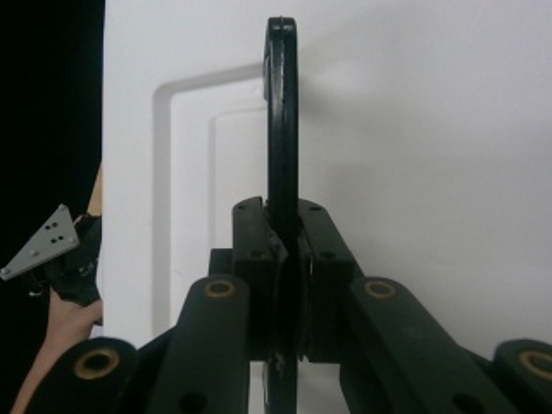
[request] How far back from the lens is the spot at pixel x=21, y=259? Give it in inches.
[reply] 12.9
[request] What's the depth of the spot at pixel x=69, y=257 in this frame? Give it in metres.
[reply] 0.368
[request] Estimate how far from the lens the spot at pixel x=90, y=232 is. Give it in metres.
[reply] 0.402
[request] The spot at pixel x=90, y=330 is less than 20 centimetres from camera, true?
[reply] nope
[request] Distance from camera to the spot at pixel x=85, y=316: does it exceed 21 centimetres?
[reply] yep
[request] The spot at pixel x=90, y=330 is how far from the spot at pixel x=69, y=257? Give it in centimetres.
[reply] 8.9
